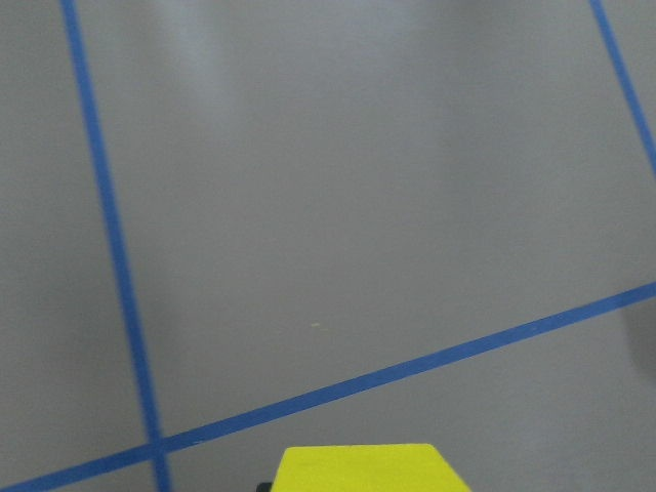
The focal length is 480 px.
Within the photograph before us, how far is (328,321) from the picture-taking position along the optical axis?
32.8 centimetres

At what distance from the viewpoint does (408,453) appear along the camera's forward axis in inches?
5.69

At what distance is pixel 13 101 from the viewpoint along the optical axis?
330 mm

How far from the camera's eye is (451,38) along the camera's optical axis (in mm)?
367

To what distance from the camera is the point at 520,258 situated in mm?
347

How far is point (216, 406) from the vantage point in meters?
0.314

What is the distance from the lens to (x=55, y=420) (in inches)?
11.95

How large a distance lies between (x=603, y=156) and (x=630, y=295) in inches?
4.23

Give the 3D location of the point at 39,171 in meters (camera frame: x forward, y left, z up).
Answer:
(0.325, 0.198, 0.052)

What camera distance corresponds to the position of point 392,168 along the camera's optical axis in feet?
1.141

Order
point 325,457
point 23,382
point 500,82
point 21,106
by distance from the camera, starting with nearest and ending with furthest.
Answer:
point 325,457, point 23,382, point 21,106, point 500,82

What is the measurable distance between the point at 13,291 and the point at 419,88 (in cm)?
31.7

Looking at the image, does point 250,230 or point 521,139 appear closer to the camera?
point 250,230

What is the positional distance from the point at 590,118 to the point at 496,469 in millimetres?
271

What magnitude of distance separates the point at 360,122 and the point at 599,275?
8.25 inches

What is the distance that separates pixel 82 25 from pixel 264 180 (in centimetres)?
17.5

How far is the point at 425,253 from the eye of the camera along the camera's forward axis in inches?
13.44

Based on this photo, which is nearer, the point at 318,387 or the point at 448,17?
the point at 318,387

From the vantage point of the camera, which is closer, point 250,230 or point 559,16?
point 250,230

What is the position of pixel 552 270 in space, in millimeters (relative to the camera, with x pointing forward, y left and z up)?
(348, -165, -16)

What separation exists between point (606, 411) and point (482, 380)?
9.4 cm

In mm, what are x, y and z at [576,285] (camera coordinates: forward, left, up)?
(348, -182, -27)

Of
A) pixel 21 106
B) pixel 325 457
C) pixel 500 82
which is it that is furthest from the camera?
pixel 500 82
